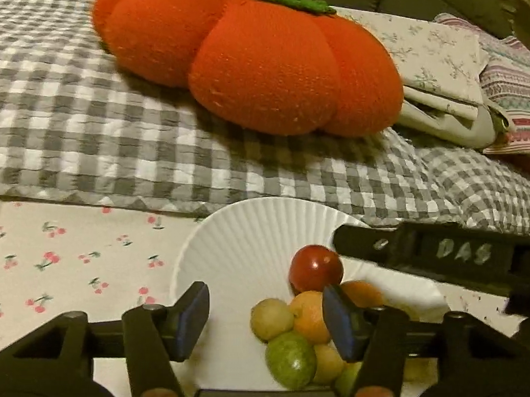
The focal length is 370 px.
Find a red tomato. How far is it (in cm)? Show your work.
Position in the image: (315, 268)
Edge pixels: (290, 268), (342, 268)
Apparent size = 342 - 290 = 52 px
True size ≈ 3.6 cm
Distance = focal length * true size / apparent size = 370 * 3.6 / 52 = 25.6 cm
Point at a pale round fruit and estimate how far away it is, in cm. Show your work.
Position in the image: (272, 319)
Edge pixels: (251, 327), (289, 308)
Apparent size = sqrt((289 - 251)^2 + (327 - 308)^2) = 42 px
True size ≈ 2.6 cm
Distance = focal length * true size / apparent size = 370 * 2.6 / 42 = 22.9 cm
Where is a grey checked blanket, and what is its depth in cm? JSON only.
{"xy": [22, 106], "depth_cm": 24.3}
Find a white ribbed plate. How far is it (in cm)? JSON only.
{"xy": [242, 250], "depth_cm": 24.7}
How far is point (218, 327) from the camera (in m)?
0.195
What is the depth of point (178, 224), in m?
0.284
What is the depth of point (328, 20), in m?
0.347
